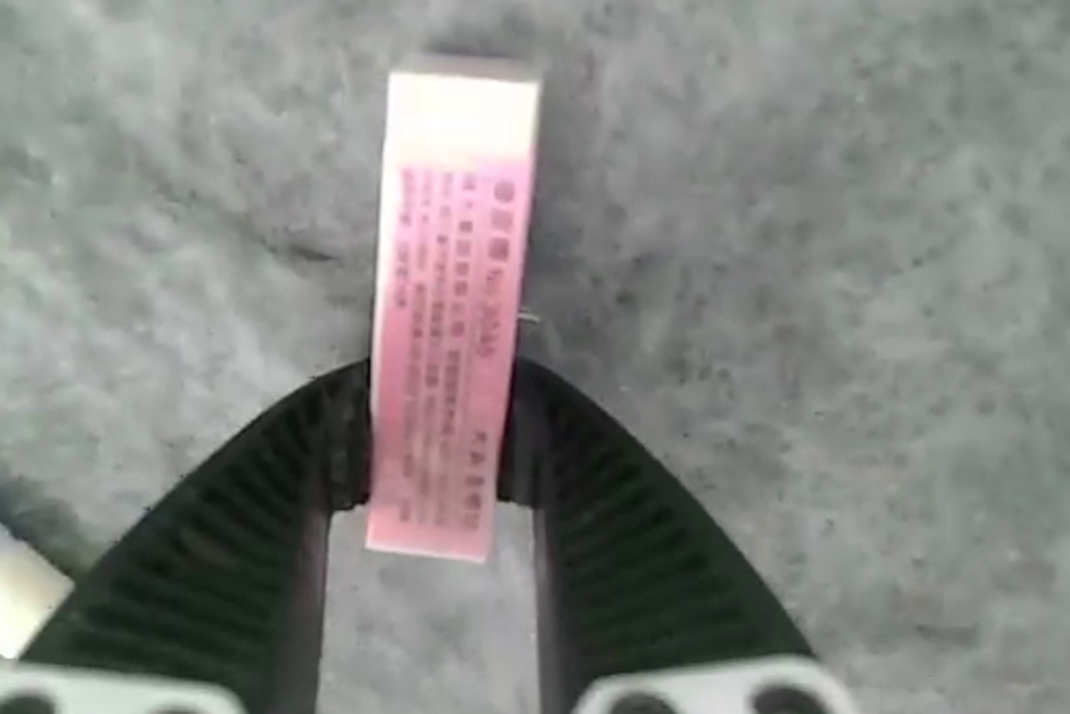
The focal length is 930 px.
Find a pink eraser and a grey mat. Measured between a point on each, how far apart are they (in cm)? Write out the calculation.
Pink eraser: at (461, 206), depth ~ 10.1 cm
Grey mat: at (852, 60), depth ~ 10.7 cm
Offset across the image ~ 4.8 cm
Depth offset = 10.7 - 10.1 = 0.6 cm
Total distance = sqrt(offset across the image**2 + depth offset**2) = sqrt(4.8**2 + 0.6**2) = 4.8 cm
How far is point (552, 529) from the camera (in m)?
0.100
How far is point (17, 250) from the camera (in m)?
0.117
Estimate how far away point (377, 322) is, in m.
0.108
